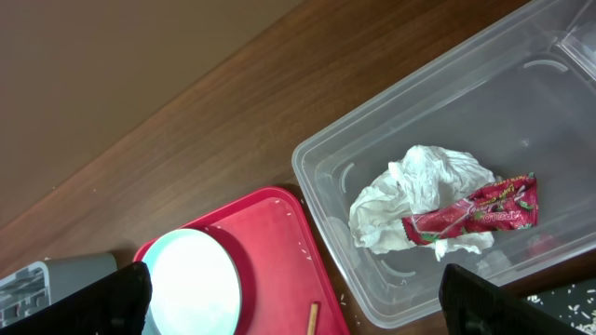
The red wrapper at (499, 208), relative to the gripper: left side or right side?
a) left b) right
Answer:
b
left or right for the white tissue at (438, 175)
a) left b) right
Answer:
b
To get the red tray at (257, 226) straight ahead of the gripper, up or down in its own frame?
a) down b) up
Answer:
a
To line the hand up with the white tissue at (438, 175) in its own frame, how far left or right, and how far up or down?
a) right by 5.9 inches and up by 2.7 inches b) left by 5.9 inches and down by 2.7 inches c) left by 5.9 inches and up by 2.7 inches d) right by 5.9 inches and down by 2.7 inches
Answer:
d
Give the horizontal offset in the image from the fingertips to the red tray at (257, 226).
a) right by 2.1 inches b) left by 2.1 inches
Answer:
b
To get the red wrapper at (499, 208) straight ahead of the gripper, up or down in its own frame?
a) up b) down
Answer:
b
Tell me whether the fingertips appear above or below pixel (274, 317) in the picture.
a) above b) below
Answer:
a
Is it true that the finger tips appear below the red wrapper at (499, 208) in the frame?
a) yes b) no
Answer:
a
